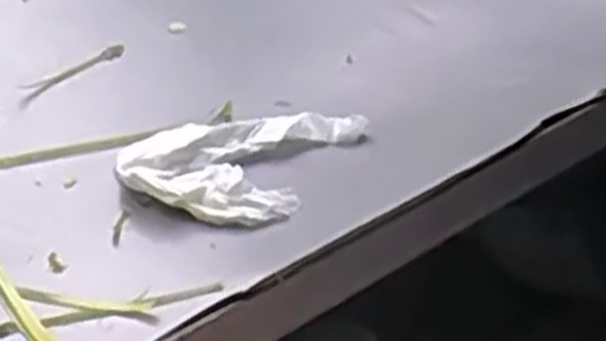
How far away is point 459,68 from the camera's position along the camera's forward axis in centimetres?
42.8

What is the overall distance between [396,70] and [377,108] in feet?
0.106

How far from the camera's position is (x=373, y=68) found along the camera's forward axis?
424 millimetres

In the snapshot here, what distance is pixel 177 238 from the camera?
339 millimetres

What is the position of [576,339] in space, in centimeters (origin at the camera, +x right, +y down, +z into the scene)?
(31.6, 19.6, 125.7)

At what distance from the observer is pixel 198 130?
1.219ft

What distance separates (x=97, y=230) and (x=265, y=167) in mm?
67

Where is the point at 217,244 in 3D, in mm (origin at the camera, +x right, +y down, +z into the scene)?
(-29, 25, 333)

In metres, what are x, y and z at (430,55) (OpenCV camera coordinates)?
(0.054, -0.049, 0.437)

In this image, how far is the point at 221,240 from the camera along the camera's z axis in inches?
13.15

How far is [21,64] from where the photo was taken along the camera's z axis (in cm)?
41.5

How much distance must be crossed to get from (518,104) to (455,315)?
88.2cm

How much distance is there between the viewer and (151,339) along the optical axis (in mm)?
300

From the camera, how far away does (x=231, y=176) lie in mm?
345

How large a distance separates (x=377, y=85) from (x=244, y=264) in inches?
4.78

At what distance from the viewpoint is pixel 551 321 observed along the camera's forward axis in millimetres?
1261
